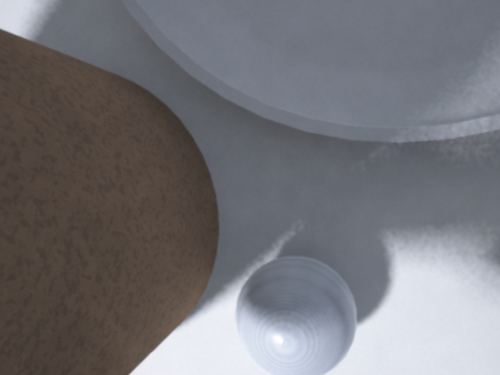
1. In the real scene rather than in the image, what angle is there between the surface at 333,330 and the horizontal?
42 degrees
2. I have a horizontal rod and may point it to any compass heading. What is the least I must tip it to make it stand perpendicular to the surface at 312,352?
67 degrees
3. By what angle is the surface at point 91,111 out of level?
89 degrees
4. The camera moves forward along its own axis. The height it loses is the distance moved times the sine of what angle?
75 degrees
